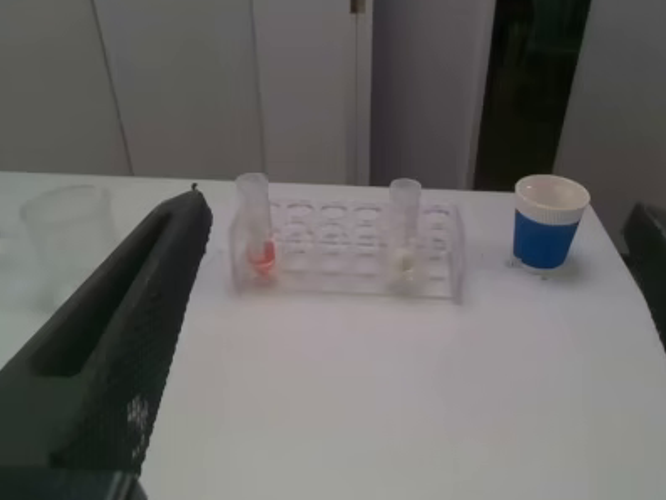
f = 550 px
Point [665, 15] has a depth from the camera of 132 cm.
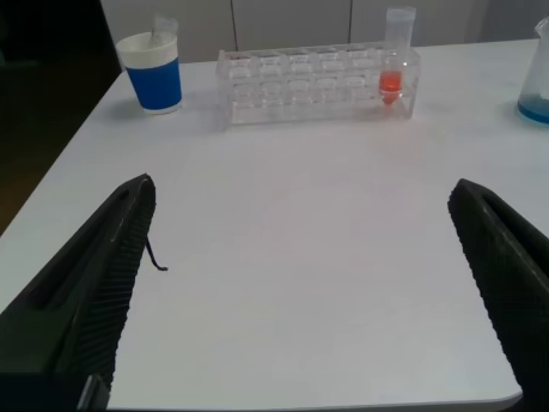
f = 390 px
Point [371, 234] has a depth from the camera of 34 cm.
